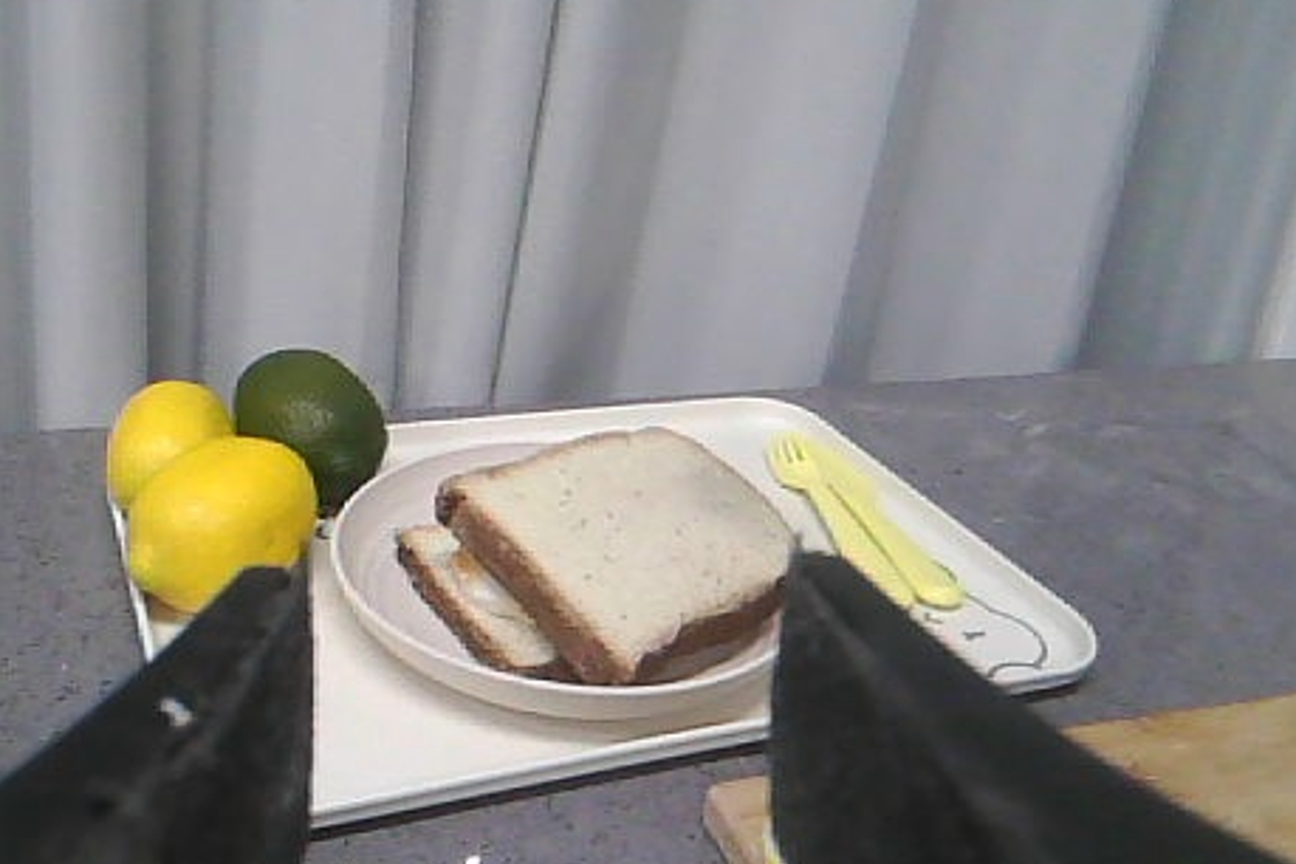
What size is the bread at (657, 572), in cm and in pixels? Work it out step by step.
Real span ≈ 10.5 cm
Opposite edges: (548, 449), (719, 641)
Span in pixels = √((719 - 548)² + (641 - 449)²) = 257 px
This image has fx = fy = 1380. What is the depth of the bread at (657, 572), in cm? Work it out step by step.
Depth = focal length × real span / span in pixels = 1380 × 10.5 / 257 = 56.4 cm
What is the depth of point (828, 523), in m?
0.665
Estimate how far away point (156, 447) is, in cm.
58.6
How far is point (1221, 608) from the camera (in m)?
0.639
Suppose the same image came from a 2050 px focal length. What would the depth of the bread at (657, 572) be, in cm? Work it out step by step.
Depth = focal length × real span / span in pixels = 2050 × 10.5 / 257 = 83.8 cm
